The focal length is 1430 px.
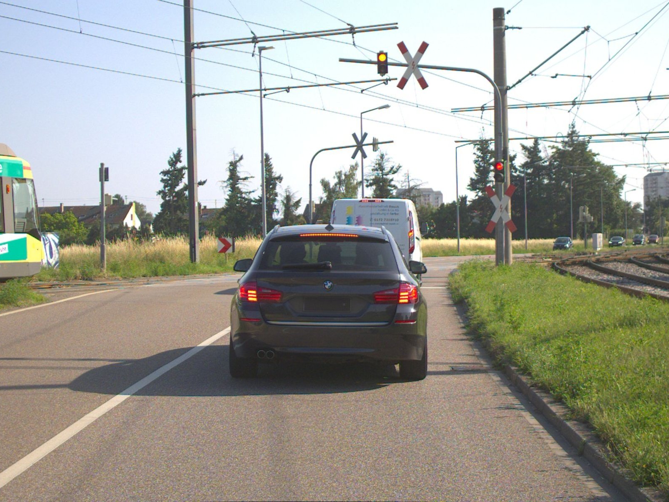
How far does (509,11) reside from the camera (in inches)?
1596

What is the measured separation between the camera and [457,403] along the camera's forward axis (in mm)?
12003

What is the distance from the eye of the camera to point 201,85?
47.1 m

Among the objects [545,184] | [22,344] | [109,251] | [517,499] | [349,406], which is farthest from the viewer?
[109,251]

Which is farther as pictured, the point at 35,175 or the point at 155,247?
the point at 155,247

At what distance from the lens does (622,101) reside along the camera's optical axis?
220 feet

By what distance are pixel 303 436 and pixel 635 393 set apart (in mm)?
2381

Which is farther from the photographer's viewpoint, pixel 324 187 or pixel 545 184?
pixel 324 187

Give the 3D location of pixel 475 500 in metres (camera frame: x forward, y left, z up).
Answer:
(7.89, -0.77, -1.36)

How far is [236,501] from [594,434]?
10.1 ft

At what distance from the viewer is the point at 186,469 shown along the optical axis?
8.78 meters

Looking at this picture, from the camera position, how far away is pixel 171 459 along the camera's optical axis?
30.1ft

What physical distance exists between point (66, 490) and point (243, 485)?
1012 millimetres

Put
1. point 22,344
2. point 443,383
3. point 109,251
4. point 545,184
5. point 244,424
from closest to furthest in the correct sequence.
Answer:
point 244,424 → point 443,383 → point 22,344 → point 545,184 → point 109,251

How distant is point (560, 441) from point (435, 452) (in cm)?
107

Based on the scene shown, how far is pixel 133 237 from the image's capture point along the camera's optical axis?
1852 inches

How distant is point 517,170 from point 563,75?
478cm

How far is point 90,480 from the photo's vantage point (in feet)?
27.4

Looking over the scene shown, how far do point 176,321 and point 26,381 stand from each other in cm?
757

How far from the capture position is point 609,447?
917 centimetres

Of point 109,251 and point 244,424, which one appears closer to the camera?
point 244,424

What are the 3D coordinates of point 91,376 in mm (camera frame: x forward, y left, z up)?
(13767, 2340, -1203)

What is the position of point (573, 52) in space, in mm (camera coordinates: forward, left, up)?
(40519, -6743, 5567)
